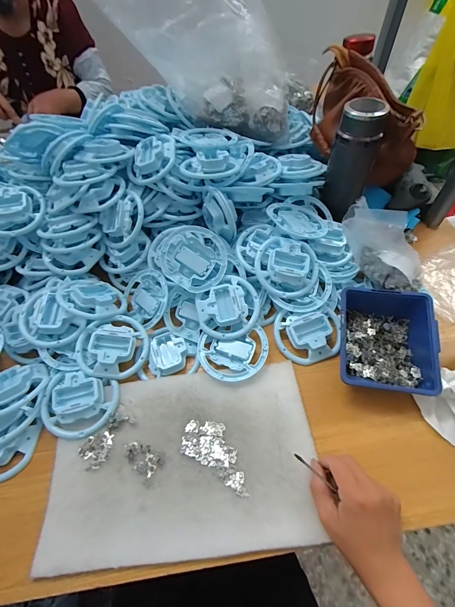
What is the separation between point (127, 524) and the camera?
0.337 m

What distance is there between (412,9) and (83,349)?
1.940 metres

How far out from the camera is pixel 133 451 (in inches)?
14.99

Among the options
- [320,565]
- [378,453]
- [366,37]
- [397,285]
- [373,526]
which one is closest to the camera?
[373,526]

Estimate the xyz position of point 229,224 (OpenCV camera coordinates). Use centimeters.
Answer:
(0.4, -13.5, 49.8)

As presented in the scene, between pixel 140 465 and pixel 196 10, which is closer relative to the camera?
pixel 140 465

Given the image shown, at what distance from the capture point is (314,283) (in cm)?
47.7

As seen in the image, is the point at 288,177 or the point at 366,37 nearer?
the point at 288,177

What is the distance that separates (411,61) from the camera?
1.387m

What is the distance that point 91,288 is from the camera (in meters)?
0.473

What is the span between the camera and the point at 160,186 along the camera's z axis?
20.34 inches

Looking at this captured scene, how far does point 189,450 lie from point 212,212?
14.43 inches

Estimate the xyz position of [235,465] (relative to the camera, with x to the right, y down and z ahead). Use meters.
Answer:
(0.010, 0.201, 0.364)

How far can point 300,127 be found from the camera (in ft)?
2.010

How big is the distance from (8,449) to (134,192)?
0.433m

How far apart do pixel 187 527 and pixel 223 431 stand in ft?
0.355

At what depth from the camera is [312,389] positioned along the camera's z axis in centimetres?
41.9

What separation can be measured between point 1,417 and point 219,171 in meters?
0.481

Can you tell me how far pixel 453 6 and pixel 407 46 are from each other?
0.728 feet

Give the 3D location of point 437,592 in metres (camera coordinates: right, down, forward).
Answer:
(0.560, 0.771, 0.783)

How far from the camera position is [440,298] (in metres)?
0.490

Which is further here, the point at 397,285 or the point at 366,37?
the point at 366,37

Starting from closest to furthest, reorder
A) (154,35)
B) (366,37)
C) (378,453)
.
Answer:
(378,453)
(154,35)
(366,37)
